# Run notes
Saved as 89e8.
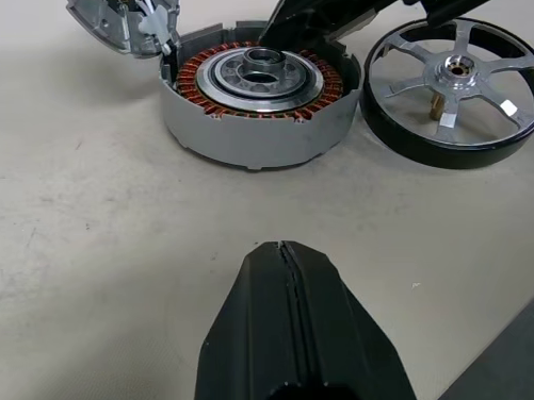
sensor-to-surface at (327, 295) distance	7 cm
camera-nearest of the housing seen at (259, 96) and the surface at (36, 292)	The surface at (36, 292)
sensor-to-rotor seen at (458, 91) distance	19 cm
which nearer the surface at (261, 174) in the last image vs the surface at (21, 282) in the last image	The surface at (21, 282) in the last image
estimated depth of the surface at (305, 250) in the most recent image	9 cm
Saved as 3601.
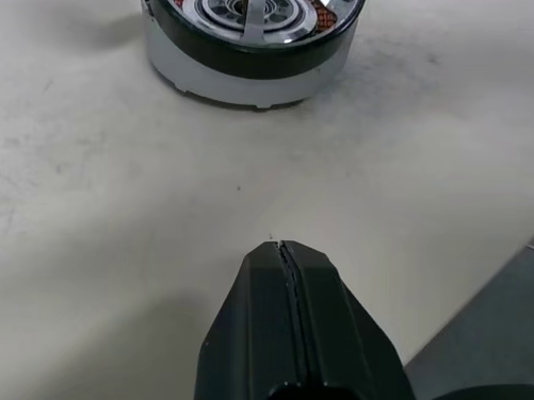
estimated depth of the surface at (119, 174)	14 cm
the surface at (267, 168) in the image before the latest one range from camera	19 cm
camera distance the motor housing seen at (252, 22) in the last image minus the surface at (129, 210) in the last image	3 cm
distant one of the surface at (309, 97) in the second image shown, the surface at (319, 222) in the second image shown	The surface at (309, 97) in the second image shown
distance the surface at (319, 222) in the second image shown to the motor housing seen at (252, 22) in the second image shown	8 cm
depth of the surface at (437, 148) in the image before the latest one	18 cm
